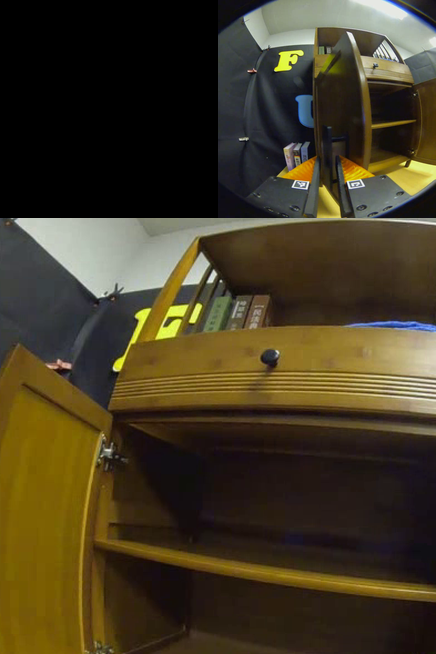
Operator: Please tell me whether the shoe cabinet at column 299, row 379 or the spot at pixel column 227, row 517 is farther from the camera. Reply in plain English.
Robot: The spot at pixel column 227, row 517 sits farther back.
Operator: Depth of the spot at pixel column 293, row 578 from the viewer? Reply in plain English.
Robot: 456 millimetres, roughly.
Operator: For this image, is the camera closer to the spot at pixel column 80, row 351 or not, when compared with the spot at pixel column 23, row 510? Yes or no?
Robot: No.
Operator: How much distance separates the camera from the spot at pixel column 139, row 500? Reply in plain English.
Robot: Roughly 733 millimetres.
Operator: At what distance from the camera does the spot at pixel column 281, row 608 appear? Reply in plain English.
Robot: Estimated at 818 millimetres.
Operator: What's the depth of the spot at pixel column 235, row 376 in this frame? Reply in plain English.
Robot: That's 553 millimetres.
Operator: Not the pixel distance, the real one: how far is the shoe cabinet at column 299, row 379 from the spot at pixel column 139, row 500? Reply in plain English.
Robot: Just about 433 millimetres.
